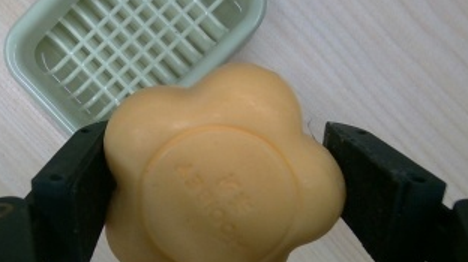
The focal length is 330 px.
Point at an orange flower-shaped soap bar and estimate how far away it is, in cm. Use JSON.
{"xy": [228, 195], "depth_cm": 7.2}
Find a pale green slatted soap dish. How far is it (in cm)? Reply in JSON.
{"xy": [149, 12], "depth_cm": 17.9}
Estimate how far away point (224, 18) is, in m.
0.18
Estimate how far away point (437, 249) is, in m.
0.07
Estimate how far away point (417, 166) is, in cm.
7.1
